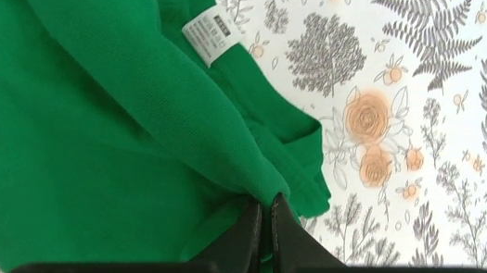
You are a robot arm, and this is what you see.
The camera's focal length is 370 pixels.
**Question:** In this image, is the small white sewn-in label narrower than 2.5 inches?
**Answer:** Yes

**Question:** Which lies at a shorter distance from the camera: the green fabric or the small white sewn-in label?
**Answer:** The green fabric

